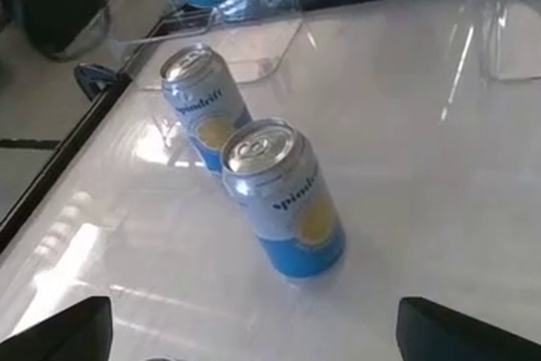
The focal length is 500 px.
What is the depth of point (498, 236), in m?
0.361
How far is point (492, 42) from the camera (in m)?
0.487
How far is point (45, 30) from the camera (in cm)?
346.3
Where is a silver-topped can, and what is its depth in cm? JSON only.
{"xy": [201, 88], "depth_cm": 45.0}
